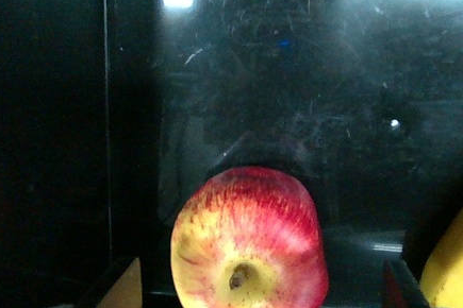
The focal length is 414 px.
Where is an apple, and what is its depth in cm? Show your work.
Position in the image: (250, 251)
Opposite edges: (171, 266), (323, 243)
Size in the image = √((323 − 171)² + (266 − 243)²) = 154 px
Actual size ≈ 6.2 cm
Distance from the camera = focal length × actual size ÷ size in the image = 414 × 6.2 ÷ 154 = 16.7 cm
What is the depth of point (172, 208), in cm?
22.6
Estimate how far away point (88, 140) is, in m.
0.200
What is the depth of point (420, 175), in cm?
21.7
